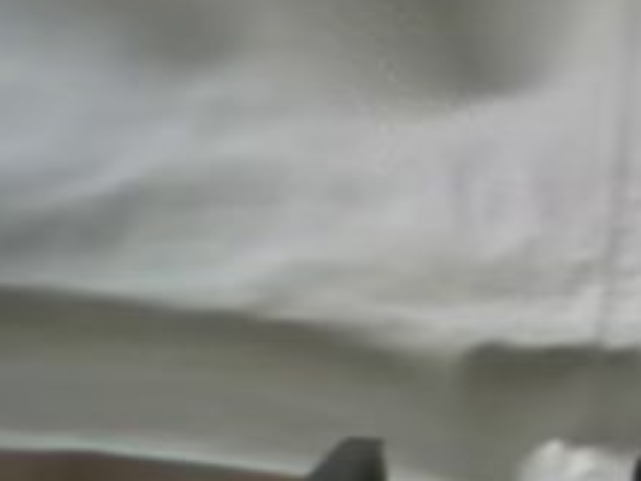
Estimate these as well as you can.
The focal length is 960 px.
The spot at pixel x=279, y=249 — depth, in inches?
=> 6.2 inches.
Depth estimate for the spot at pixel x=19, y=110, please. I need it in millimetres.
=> 141 millimetres.
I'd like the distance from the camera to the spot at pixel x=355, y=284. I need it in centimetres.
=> 16.2 centimetres.
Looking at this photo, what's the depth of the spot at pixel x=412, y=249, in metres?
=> 0.152 metres.
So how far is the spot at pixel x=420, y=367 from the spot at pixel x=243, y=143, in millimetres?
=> 63 millimetres.
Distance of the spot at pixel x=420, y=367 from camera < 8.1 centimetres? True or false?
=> False.
